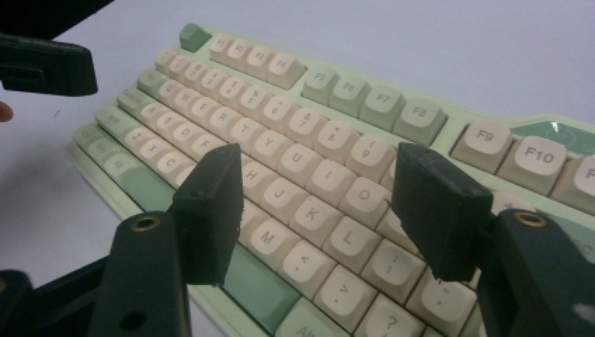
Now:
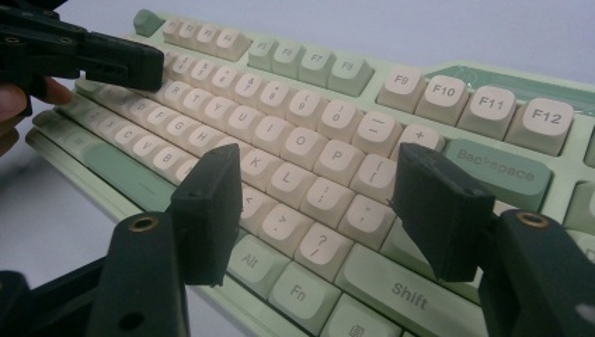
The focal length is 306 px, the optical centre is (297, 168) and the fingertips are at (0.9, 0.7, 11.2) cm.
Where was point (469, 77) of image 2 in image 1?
[567, 139]
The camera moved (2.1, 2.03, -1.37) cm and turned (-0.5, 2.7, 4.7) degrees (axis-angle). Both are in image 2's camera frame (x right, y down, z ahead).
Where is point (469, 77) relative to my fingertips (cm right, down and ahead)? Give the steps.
Match in image 1: (567, 139)
Lens distortion: small
Corrected for the turn = (567, 139) rotated by (0.5, -2.7, -4.7) degrees = (539, 117)
Disparity in x = 539 − 469 = 70 px
Pixels from centre = 539 − 297 = 242 px
Depth = (focal length × move right − pixels from centre × move ahead) ÷ disparity = (306 × 2.1 − 242 × (-1.37)) ÷ 70 = (642.6 − (-331.54)) ÷ 70 = 974.14 ÷ 70 = 13.9 cm
Right of the camera = (x − centre x) × depth ÷ focal length = (469 − 297) × 13.9 ÷ 306 = 7.8 cm
Down from the camera = (y − centre y) × depth ÷ focal length = (77 − 168) × 13.9 ÷ 306 = -4.1 cm
Offset = (right, down, depth) − fingertips = (7.8, -4.1, 13.9) − (0.9, 0.7, 11.2) = (6.9, -4.8, 2.7) cm
Would closing now pinch that exact spot? no
